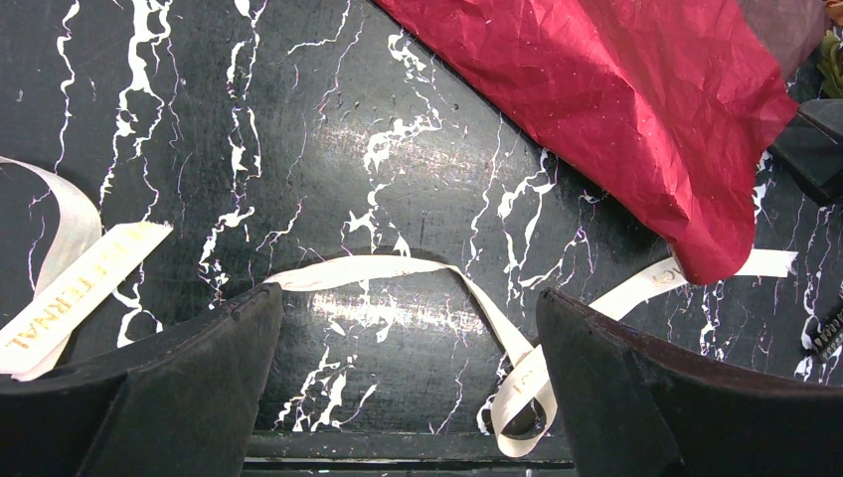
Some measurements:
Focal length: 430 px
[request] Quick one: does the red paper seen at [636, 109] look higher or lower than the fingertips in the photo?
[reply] higher
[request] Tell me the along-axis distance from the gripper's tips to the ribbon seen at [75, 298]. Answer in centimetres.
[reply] 5.2
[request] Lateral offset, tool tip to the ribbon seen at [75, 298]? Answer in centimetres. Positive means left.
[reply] +19.7
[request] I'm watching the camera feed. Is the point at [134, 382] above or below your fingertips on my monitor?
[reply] below
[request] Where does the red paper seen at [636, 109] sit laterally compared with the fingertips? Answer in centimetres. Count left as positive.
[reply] -14.6
